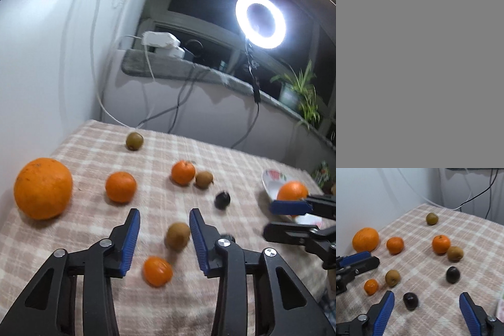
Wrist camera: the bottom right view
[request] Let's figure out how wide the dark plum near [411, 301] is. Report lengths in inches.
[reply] ~0.8 inches
